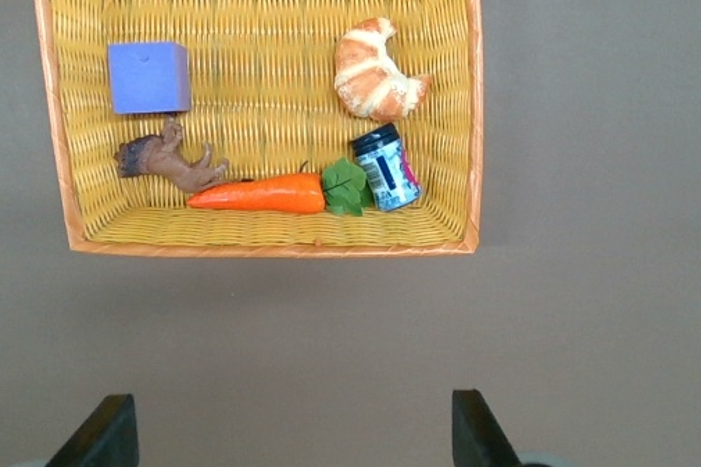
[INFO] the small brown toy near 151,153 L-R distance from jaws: left: 6 inches
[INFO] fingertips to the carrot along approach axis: 15 inches
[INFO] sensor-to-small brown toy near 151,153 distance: 21 inches
